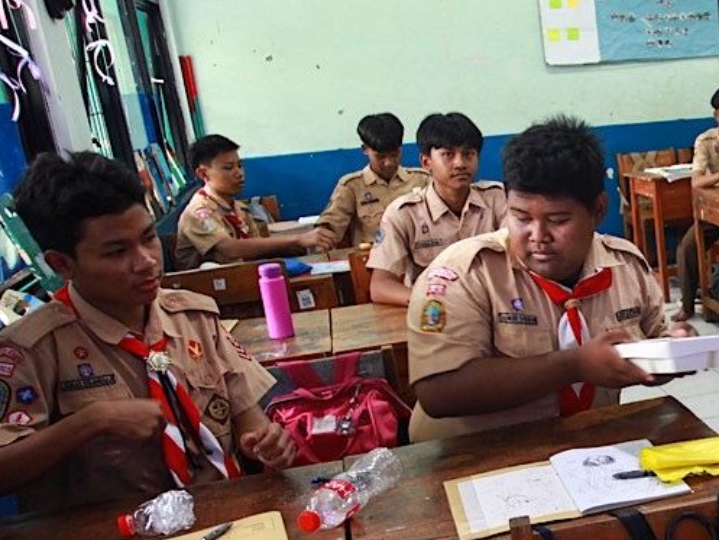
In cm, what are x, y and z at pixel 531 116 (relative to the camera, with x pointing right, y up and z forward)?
(133, 118, 558)

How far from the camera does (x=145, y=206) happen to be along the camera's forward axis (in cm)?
152

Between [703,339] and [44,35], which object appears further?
[44,35]

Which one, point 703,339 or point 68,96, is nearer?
point 703,339

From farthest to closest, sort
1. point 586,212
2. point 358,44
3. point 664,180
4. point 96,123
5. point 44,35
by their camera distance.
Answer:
point 358,44 → point 664,180 → point 96,123 → point 44,35 → point 586,212

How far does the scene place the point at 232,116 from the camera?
554 cm

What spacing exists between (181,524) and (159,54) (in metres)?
4.34

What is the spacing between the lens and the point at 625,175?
505cm

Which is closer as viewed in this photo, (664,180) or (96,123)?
(96,123)

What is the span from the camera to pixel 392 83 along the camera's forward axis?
5.52m

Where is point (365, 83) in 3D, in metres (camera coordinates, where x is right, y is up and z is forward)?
(0.05, 1.38, 5.52)

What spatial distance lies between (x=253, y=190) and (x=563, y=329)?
4.44m

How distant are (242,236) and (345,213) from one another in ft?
1.69

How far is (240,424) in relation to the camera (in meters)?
1.59

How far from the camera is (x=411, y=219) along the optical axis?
2821 mm

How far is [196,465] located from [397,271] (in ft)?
4.50

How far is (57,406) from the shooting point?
4.63 ft

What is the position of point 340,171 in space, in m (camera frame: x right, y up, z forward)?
(-0.13, 0.74, 5.61)

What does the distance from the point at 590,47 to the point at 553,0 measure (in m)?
0.45

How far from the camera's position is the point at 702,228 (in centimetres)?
409

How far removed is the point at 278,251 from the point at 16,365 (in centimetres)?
216

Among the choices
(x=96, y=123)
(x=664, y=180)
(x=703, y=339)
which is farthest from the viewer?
(x=664, y=180)

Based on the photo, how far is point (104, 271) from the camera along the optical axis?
142 centimetres
